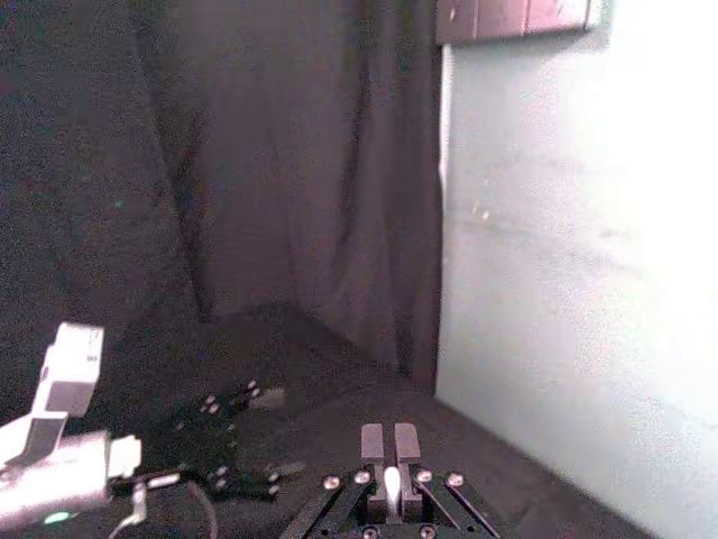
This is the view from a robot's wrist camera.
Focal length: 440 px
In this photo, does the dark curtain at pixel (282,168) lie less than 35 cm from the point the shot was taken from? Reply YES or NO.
NO
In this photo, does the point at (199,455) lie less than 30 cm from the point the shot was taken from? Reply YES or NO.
NO
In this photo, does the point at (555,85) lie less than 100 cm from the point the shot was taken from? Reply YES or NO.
YES
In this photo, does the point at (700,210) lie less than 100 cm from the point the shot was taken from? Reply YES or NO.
YES
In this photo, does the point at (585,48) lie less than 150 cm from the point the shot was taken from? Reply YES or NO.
YES
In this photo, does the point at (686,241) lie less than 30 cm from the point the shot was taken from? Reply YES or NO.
NO
